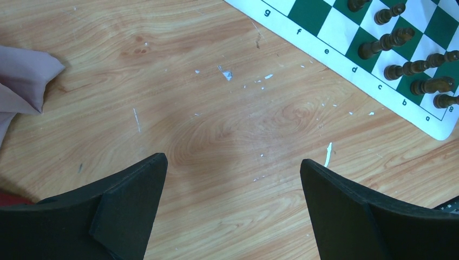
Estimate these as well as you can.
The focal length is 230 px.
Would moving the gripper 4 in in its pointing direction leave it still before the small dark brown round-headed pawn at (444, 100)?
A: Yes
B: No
A
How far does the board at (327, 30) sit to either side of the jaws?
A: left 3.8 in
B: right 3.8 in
B
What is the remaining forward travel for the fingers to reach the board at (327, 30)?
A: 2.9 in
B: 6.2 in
B
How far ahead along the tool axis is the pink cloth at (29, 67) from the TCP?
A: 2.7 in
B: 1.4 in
A
